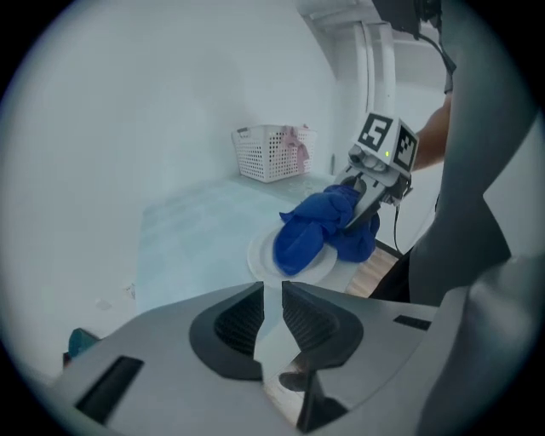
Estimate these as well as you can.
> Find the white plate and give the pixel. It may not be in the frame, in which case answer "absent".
(258, 256)
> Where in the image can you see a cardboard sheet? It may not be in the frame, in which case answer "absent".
absent
